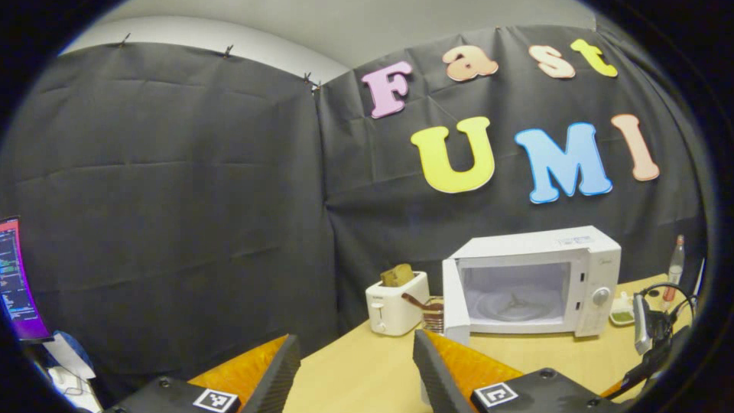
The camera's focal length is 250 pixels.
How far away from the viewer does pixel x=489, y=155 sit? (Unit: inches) 35.0 in
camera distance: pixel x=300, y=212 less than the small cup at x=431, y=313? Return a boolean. false
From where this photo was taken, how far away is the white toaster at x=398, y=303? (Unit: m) 0.645 m
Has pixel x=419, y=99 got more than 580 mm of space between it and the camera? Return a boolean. true
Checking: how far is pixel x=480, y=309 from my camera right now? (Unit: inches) 25.5 in
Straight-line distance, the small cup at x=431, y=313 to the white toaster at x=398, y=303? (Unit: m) 0.105 m
